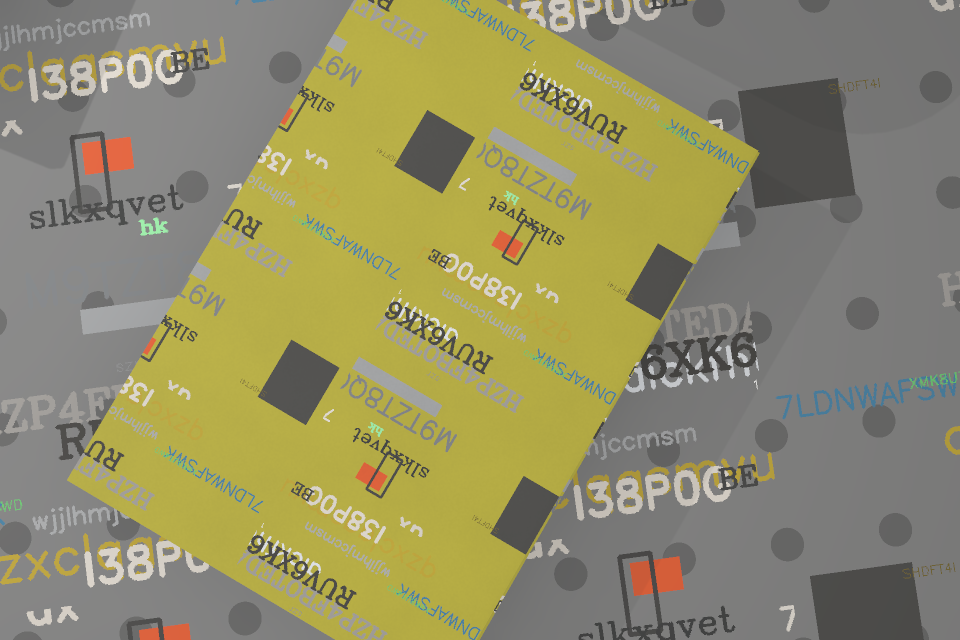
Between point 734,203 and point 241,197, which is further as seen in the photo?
point 734,203

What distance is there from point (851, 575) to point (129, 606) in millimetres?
250

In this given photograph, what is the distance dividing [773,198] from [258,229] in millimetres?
176

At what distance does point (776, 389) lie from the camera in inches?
9.95

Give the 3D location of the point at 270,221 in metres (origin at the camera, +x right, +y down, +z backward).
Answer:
(-0.068, -0.032, -0.234)

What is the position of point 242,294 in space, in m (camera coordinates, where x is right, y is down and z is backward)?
(-0.076, -0.008, -0.233)

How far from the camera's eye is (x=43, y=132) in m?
0.256

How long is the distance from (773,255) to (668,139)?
0.058m

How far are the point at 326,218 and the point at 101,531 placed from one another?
0.135 meters

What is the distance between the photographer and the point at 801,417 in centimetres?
25.2

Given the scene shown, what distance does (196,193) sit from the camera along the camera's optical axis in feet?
0.837

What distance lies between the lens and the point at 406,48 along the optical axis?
23.6 cm

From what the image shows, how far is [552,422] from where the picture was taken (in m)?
0.232

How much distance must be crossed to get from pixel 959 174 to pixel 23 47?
334 mm

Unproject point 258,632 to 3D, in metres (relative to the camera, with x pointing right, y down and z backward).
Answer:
(-0.076, 0.108, -0.250)

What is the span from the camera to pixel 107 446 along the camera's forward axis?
232 millimetres

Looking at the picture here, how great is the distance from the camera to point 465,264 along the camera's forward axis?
0.766 feet

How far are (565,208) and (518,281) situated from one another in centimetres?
2.8

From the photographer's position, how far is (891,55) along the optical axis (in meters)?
0.257

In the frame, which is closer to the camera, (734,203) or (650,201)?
(650,201)
